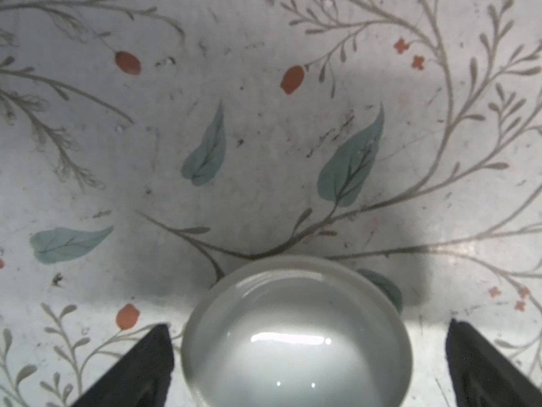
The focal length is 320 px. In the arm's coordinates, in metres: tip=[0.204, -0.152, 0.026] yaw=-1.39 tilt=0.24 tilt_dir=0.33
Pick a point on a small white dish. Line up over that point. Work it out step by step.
Small white dish: pixel (298, 352)
Where the gripper would land: (307, 330)
Gap right in the image: about -0.003 m
Gap up in the image: about -0.008 m
Image right, in the arm's axes = (cos(yaw), sin(yaw)) = (cos(-1.39), sin(-1.39)) = (0.180, -0.984)
Image up, in the arm's axes = (-sin(yaw), cos(yaw)) = (0.984, 0.180)
Move = gap right * image right + gap up * image up = -0.003 * (0.180, -0.984) + (-0.008) * (0.984, 0.180) = (-0.008, 0.002) m
Target = tip + move = (0.204, -0.152) + (-0.008, 0.002) = (0.196, -0.150) m
Distance to move = sqrt((-0.008)^2 + 0.002^2) = 0.008 m
Lined up to begin with (within 0.02 m)? 0.008 < 0.02, so yes
